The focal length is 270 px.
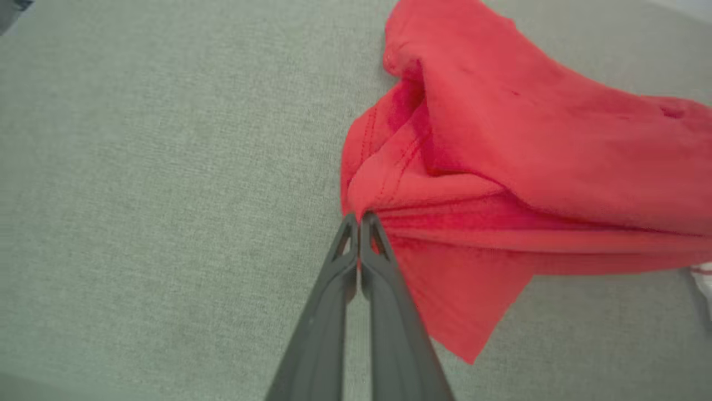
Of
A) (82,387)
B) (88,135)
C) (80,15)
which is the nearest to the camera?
(82,387)

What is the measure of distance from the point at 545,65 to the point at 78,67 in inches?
13.46

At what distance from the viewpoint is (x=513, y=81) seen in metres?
0.185

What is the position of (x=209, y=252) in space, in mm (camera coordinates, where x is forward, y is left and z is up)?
(157, 84, -24)

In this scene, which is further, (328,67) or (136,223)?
(328,67)

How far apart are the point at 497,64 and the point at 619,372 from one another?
0.212m

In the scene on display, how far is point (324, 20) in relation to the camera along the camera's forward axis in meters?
0.201

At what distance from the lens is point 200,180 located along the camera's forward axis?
0.165 meters

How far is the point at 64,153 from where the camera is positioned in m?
0.168

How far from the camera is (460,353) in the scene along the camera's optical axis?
153mm

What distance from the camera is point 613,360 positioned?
15.0 centimetres

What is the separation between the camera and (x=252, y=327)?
0.151 meters

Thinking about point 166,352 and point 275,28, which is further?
point 275,28

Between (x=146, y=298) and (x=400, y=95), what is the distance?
199 millimetres

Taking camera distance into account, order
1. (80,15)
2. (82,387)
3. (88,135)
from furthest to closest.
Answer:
(80,15), (88,135), (82,387)

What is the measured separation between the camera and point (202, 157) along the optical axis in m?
0.168

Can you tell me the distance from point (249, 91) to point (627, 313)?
0.279 metres

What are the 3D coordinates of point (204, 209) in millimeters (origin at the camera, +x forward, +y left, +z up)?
(162, 89, 1)

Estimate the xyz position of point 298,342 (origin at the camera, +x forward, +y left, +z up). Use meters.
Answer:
(0.061, 0.012, -0.030)

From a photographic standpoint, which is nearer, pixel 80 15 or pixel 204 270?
pixel 204 270

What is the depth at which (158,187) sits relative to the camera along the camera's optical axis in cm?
16.3

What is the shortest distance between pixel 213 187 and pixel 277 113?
0.062 m

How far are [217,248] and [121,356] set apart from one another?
0.083 metres
